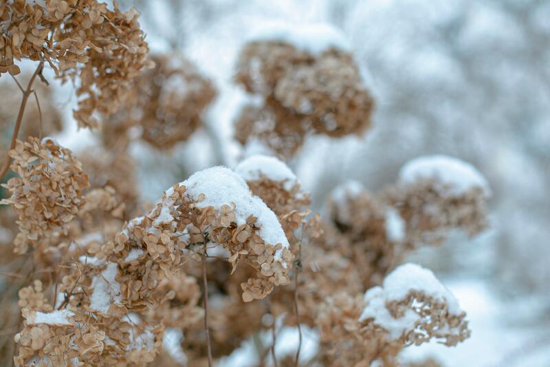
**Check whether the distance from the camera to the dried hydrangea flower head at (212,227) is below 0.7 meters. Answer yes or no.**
Yes

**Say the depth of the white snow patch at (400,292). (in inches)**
21.9 inches

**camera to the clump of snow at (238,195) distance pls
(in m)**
0.481 meters

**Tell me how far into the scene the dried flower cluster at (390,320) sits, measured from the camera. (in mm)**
559 millimeters

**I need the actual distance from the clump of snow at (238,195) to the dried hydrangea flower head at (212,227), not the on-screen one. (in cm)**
3.3 centimeters

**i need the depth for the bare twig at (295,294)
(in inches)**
21.0 inches

